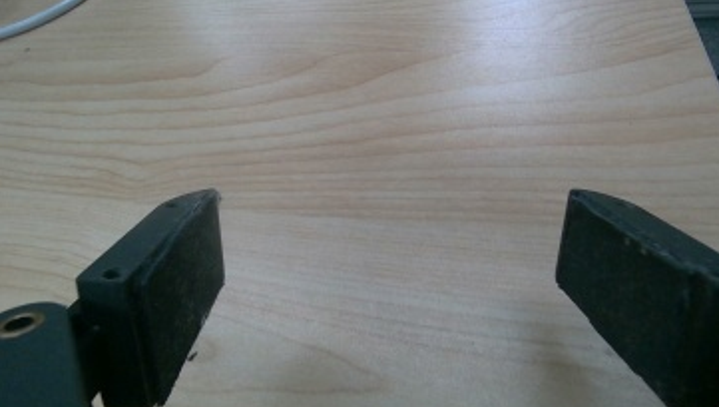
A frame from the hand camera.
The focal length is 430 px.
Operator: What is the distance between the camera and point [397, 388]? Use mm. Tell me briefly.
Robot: Roughly 114 millimeters from the viewpoint.
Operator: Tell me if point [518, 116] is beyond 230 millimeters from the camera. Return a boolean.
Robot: false
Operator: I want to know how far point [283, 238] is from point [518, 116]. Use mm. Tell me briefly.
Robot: I get 95 millimeters.
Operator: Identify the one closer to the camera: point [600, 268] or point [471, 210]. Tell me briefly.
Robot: Pretty sure it's point [600, 268].
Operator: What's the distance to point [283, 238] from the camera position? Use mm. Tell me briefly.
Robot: Looks like 144 millimeters.
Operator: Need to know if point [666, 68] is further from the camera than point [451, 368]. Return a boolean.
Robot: true
